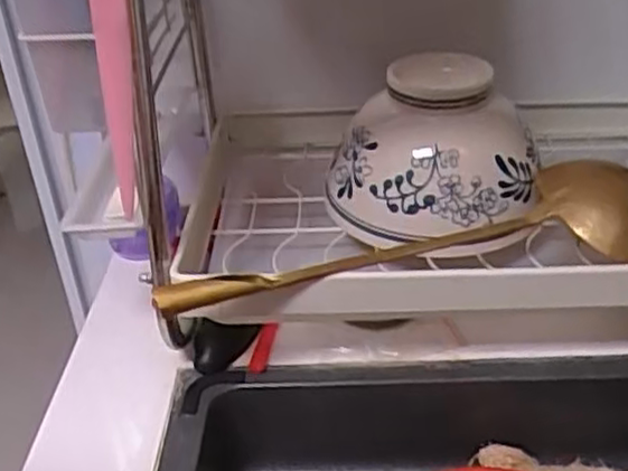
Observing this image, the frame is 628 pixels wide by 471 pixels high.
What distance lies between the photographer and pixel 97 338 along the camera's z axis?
2.302 ft

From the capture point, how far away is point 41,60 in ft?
1.388

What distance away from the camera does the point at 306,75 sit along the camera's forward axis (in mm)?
696

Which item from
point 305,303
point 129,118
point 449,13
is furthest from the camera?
point 449,13

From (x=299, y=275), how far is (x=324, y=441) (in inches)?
5.75

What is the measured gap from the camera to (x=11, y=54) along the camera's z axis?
577 millimetres

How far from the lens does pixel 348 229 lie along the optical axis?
0.544m

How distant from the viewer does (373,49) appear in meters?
0.630

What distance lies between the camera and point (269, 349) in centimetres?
53.2

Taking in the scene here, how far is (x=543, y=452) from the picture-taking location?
53.9 centimetres

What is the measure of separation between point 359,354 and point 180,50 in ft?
0.866

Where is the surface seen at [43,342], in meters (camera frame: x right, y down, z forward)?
(-0.685, 0.272, 1.946)

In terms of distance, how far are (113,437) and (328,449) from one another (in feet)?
1.102

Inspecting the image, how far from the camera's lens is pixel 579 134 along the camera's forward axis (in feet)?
2.057

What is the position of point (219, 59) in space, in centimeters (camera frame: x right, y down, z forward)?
(-8.4, -15.8, 68.7)

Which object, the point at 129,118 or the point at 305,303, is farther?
the point at 305,303

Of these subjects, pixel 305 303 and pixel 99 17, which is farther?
pixel 305 303

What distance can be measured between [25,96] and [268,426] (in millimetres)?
315

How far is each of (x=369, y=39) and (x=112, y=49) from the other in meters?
0.259

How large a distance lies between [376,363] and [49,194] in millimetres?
327

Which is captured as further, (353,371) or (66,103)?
(353,371)

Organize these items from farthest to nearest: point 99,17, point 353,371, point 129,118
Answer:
point 353,371, point 129,118, point 99,17

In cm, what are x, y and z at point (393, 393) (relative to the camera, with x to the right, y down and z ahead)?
(5.5, 10.9, 52.5)
